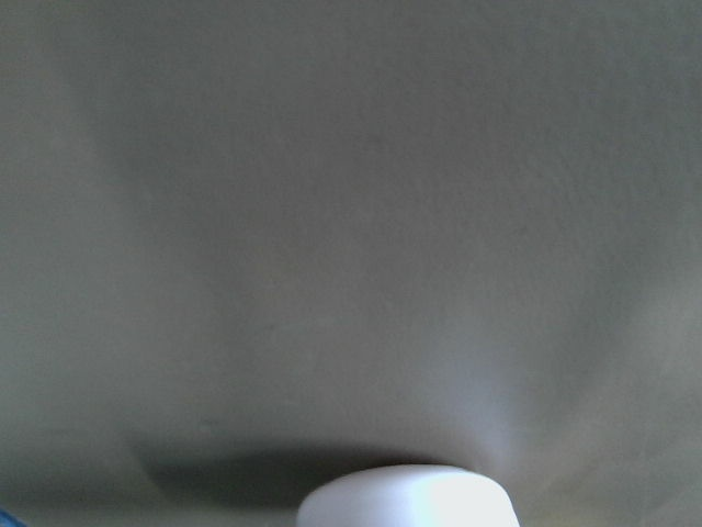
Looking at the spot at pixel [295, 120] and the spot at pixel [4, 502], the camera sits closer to the spot at pixel [295, 120].
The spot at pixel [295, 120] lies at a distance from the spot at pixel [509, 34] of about 3 centimeters.
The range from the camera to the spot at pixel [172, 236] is 8 centimeters.
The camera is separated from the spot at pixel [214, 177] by 7 centimeters.
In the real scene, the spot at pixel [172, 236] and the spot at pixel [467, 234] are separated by 5 centimeters, point to point.
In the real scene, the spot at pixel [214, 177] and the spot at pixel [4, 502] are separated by 21 centimeters, point to point.
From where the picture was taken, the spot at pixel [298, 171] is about 7 centimeters away.
